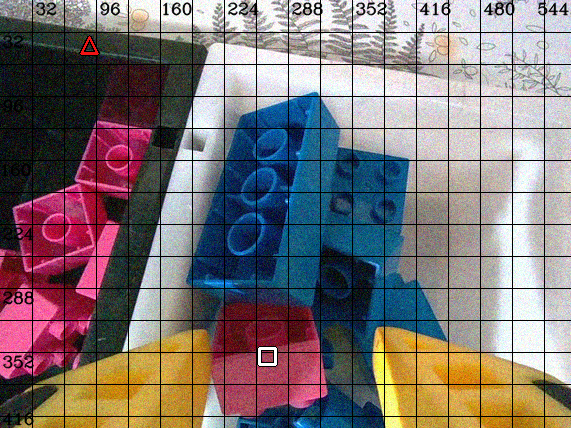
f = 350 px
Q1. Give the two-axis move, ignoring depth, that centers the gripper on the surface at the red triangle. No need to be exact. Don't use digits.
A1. seventy-one millimetres left, seventy-four millimetres up

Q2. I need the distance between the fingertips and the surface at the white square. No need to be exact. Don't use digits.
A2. thirteen millimetres

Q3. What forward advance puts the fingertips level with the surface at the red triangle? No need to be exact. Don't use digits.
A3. sixty-six millimetres

